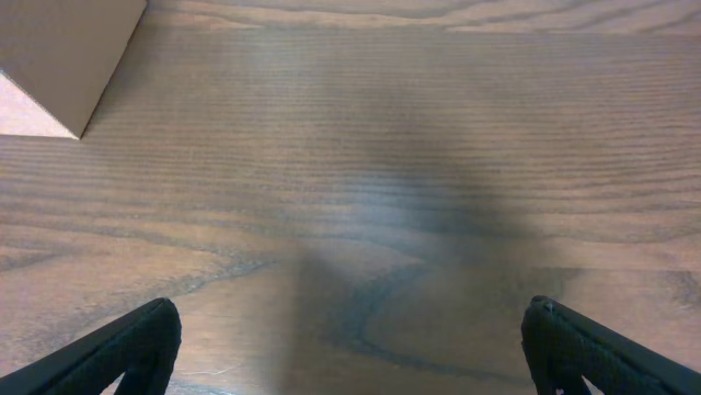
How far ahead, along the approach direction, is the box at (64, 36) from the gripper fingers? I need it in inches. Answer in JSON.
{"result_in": 5.9}
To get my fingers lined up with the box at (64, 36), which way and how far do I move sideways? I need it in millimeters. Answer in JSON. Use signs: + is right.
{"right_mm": -164}
